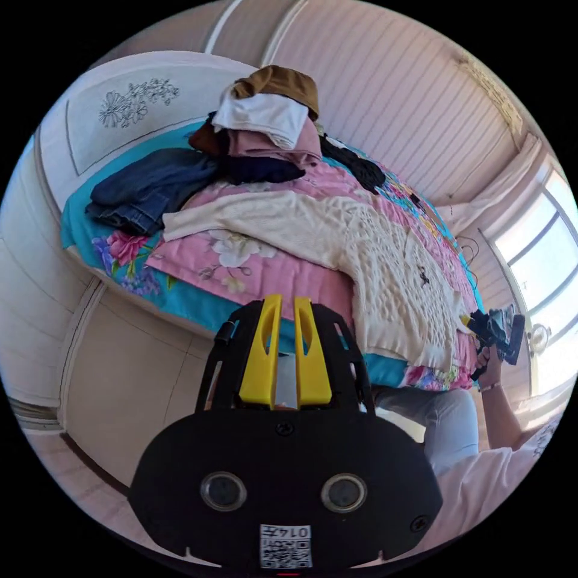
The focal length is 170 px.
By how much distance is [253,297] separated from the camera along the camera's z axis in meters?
0.308

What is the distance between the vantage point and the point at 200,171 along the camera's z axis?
326 millimetres

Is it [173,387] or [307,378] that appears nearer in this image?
[307,378]

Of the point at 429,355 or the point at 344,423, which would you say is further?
the point at 429,355

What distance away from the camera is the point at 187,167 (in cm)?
29.5

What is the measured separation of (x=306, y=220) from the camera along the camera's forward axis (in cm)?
41.1

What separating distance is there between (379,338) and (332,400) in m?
0.347

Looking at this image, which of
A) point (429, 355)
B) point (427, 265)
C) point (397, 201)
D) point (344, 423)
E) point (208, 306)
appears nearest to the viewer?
point (344, 423)

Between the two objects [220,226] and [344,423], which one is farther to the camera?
[220,226]

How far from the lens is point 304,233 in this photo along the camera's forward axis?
0.386 metres

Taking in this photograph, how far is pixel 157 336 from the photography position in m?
0.699

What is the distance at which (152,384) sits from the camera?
1.976ft

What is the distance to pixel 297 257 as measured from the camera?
1.181 feet

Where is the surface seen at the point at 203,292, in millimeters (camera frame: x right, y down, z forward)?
(-167, -5, 300)

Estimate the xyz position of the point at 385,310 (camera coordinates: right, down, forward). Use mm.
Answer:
(225, 36, 370)

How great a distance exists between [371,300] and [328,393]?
340 millimetres

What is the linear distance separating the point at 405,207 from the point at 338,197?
795 millimetres

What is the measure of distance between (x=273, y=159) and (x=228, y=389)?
0.513 metres

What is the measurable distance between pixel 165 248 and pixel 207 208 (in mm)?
131

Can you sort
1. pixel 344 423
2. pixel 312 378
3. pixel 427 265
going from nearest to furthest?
pixel 344 423, pixel 312 378, pixel 427 265

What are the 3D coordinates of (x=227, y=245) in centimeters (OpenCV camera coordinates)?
(-12.6, -9.8, 31.5)

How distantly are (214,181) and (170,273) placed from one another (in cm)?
31.0

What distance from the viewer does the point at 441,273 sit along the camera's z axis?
2.058 feet
